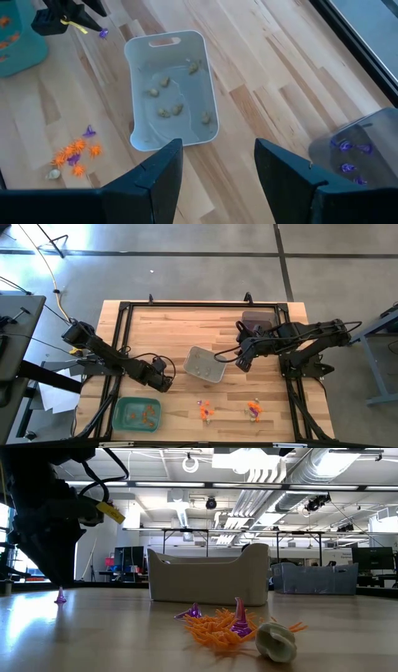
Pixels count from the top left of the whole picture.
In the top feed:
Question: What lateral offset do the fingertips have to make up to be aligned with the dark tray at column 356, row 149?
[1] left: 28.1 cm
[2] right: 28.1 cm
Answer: 2

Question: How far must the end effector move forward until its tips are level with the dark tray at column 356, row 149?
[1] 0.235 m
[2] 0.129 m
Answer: 1

